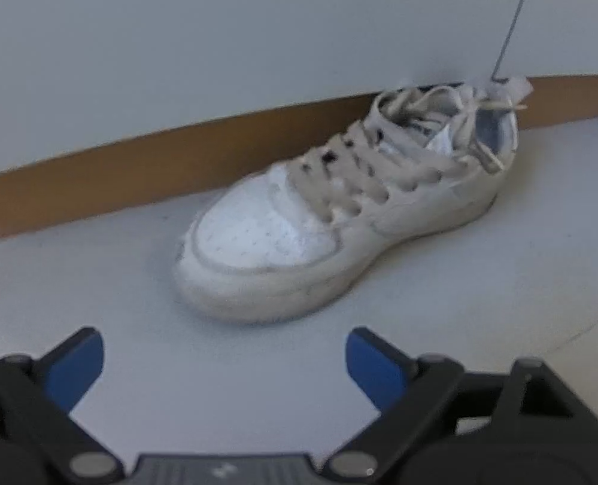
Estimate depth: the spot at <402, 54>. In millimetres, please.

roughly 278 millimetres

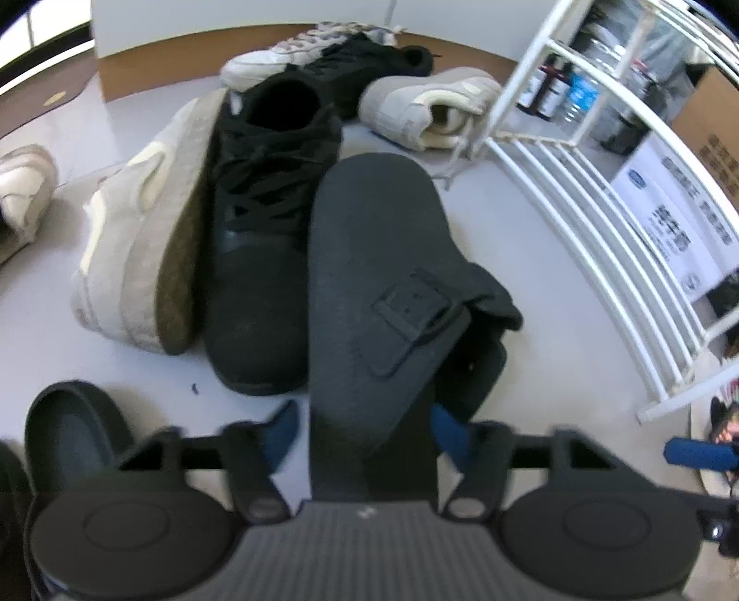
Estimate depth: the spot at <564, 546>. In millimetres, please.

roughly 42 millimetres

